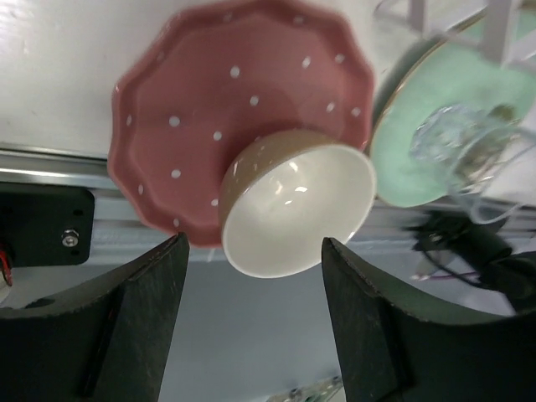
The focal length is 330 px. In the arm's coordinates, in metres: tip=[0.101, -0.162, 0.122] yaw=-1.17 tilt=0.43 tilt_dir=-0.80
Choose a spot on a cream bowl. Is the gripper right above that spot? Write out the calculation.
Cream bowl: at (298, 188)
Spot straight below the gripper: (196, 130)
Error right in the image ≈ 0.072 m
Error up in the image ≈ -0.059 m
Image right, in the arm's axes = (cos(yaw), sin(yaw)) = (cos(-1.17), sin(-1.17)) = (0.390, -0.921)
Image up, in the arm's axes = (-sin(yaw), cos(yaw)) = (0.921, 0.390)
Move = error right · image right + error up · image up = 0.072 · (0.390, -0.921) + (-0.059) · (0.921, 0.390) = (-0.026, -0.089) m
Goal = tip + move = (0.101, -0.162) + (-0.026, -0.089) = (0.075, -0.251) m
Length of the move = √((-0.026)² + (-0.089)²) = 0.093 m
Lined up (within 0.02 m)? 0.093 ≥ 0.02, so no
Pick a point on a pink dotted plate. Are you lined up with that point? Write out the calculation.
Pink dotted plate: at (235, 73)
Spot straight below the gripper: (196, 130)
Error right in the image ≈ 0.030 m
Error up in the image ≈ 0.035 m
Image right, in the arm's axes = (cos(yaw), sin(yaw)) = (cos(-1.17), sin(-1.17)) = (0.390, -0.921)
Image up, in the arm's axes = (-sin(yaw), cos(yaw)) = (0.921, 0.390)
Move = error right · image right + error up · image up = 0.030 · (0.390, -0.921) + 0.035 · (0.921, 0.390) = (0.044, -0.014) m
Goal = tip + move = (0.101, -0.162) + (0.044, -0.014) = (0.145, -0.176) m
Length of the move = √(0.044² + (-0.014)²) = 0.046 m
Lined up (within 0.02 m)? 0.046 ≥ 0.02, so no
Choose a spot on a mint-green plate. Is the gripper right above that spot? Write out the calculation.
Mint-green plate: at (450, 75)
Spot straight below the gripper: (196, 130)
Error right in the image ≈ 0.226 m
Error up in the image ≈ 0.007 m
Image right, in the arm's axes = (cos(yaw), sin(yaw)) = (cos(-1.17), sin(-1.17)) = (0.390, -0.921)
Image up, in the arm's axes = (-sin(yaw), cos(yaw)) = (0.921, 0.390)
Move = error right · image right + error up · image up = 0.226 · (0.390, -0.921) + 0.007 · (0.921, 0.390) = (0.095, -0.205) m
Goal = tip + move = (0.101, -0.162) + (0.095, -0.205) = (0.196, -0.367) m
Length of the move = √(0.095² + (-0.205)²) = 0.226 m
Lined up (within 0.02 m)? 0.226 ≥ 0.02, so no
